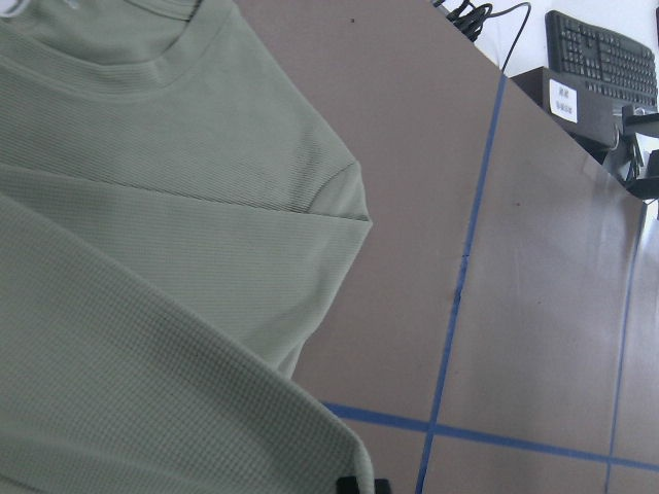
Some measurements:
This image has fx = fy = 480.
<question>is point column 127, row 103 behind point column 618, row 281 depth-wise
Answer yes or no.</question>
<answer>no</answer>
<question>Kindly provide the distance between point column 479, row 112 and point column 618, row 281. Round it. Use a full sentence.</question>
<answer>The Euclidean distance from point column 479, row 112 to point column 618, row 281 measures 40 centimeters.</answer>
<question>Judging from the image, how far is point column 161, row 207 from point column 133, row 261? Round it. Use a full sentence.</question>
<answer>The actual distance between point column 161, row 207 and point column 133, row 261 is close to 4 centimeters.</answer>
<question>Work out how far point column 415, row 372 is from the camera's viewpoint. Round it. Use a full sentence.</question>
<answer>Along the camera's viewing axis, point column 415, row 372 is 45 centimeters out.</answer>
